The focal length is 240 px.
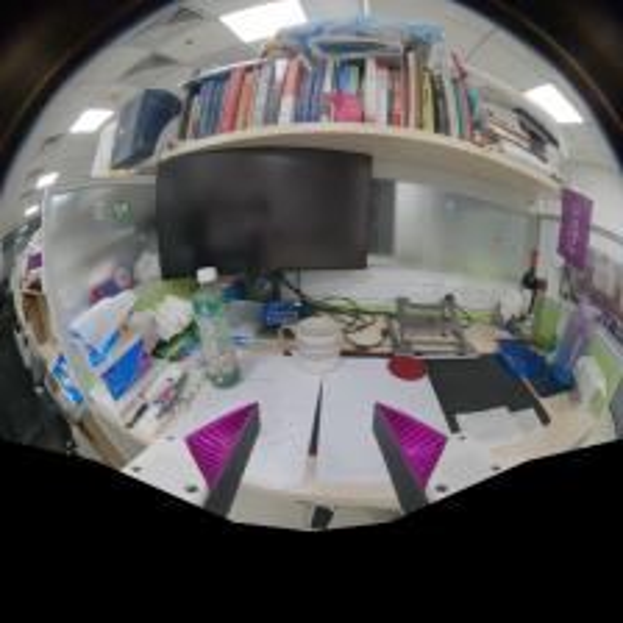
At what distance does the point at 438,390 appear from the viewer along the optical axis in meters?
0.398

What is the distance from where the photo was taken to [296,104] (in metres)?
0.418

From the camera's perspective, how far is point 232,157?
0.477m

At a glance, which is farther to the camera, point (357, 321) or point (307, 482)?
point (357, 321)

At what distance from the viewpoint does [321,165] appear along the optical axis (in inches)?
20.54

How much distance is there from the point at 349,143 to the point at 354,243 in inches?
10.39

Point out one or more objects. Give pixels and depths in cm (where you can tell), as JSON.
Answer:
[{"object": "white cup", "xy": [321, 340], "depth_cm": 42.9}, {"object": "metal stand", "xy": [432, 326], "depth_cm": 56.9}, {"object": "red round lid", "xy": [410, 365], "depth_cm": 47.2}, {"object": "clear plastic water bottle", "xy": [218, 326]}, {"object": "dark monitor", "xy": [265, 209], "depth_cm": 54.8}]

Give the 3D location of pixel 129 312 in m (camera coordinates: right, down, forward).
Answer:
(-0.424, 0.005, 0.445)

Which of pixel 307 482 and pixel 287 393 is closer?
pixel 307 482

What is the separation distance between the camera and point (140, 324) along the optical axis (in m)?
0.406

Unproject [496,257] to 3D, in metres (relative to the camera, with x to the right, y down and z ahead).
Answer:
(0.614, -0.178, 0.621)

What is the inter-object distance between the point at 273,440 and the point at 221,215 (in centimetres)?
50.1

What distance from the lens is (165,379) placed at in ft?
1.324

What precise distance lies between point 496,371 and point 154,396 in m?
0.723

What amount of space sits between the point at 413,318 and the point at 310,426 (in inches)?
16.17

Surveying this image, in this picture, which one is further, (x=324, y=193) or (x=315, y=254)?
(x=315, y=254)

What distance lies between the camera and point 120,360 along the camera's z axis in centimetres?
32.9

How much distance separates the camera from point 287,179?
525mm
